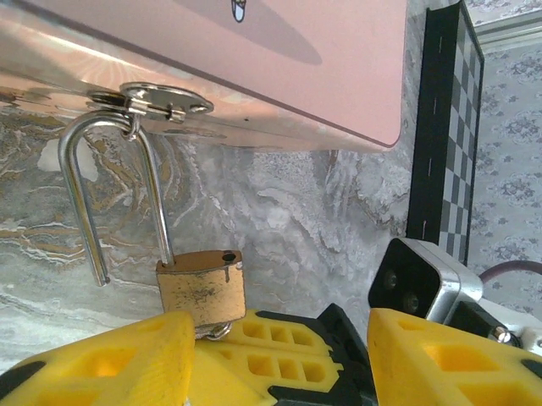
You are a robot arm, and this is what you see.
Is the gripper pointing at the padlock at 201,287 tightly enough, meaning within 0.44 inches? Write 1 for yes and 0 for no. -> 0
Can you tell how far the metal hasp at 157,96 is from the camera? Measure in inches. Roughly is fine. -> 3 inches
distance left right from fingers to the metal hasp at 157,96? Measure in inches. Roughly is fine. -> 1 inch to the left
